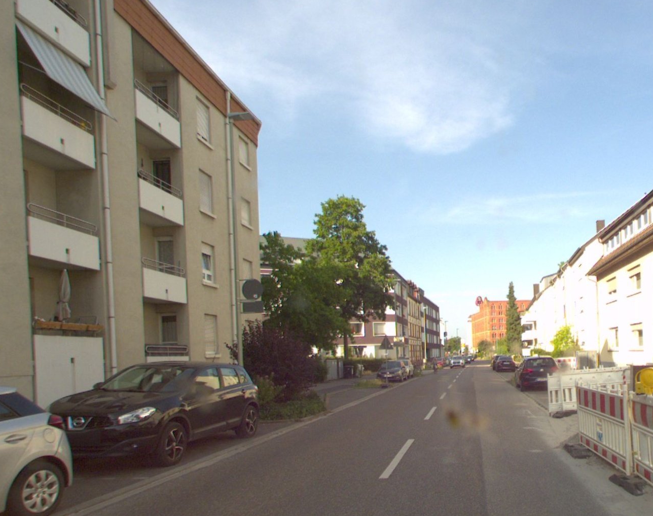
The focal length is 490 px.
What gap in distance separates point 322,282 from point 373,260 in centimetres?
1120

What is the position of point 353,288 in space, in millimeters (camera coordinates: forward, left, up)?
(45066, -2647, -2622)

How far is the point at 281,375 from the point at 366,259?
3702cm

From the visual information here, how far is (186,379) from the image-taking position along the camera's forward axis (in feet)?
36.4

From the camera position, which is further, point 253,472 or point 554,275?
point 554,275

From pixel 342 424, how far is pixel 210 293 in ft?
34.9

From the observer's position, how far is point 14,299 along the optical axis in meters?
13.4

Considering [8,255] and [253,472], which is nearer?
[253,472]

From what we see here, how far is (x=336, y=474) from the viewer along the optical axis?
6.59 m

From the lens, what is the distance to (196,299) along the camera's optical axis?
2041cm

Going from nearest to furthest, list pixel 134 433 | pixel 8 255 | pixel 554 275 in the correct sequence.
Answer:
pixel 134 433 < pixel 8 255 < pixel 554 275

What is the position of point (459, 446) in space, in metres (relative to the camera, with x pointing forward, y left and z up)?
(7.70, -2.19, -3.08)

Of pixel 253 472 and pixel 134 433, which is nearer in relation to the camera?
pixel 253 472

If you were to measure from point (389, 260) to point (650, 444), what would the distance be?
46712 millimetres

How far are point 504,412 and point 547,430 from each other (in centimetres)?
337

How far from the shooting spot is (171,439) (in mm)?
8322

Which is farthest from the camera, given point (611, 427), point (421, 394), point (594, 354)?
point (594, 354)

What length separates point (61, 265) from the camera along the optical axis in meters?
15.4

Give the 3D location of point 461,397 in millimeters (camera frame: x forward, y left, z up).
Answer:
(17083, -4883, -4951)

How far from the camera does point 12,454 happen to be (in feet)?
18.3

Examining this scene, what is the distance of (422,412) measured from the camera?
12951mm

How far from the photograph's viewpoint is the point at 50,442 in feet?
19.8

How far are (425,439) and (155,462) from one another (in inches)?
169
